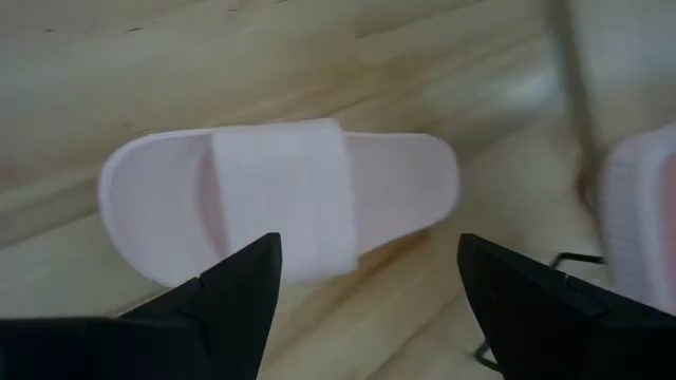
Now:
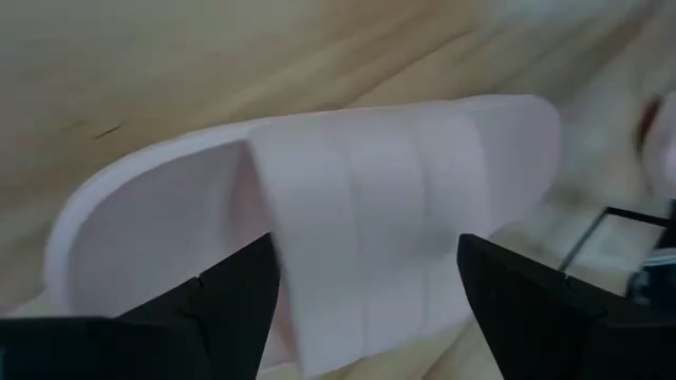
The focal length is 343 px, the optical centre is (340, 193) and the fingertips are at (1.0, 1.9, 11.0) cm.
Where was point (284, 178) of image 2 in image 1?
[228, 165]
